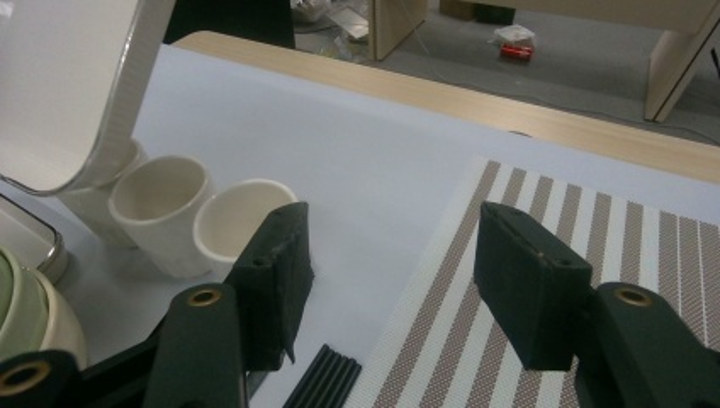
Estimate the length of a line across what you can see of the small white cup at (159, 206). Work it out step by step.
Physical size ≈ 7.5 cm
Edge pixels: (156, 265), (163, 157)
Apparent size = √((163 − 156)² + (265 − 157)²) = 108 px
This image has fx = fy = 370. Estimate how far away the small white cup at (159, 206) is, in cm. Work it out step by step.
Depth = focal length × physical size ÷ apparent size = 370 × 7.5 ÷ 108 = 25.7 cm
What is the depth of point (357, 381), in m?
0.22
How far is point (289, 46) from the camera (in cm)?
156.1
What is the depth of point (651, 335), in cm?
5.6
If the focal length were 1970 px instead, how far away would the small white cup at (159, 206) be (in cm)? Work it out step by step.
Depth = focal length × physical size ÷ apparent size = 1970 × 7.5 ÷ 108 = 136.8 cm
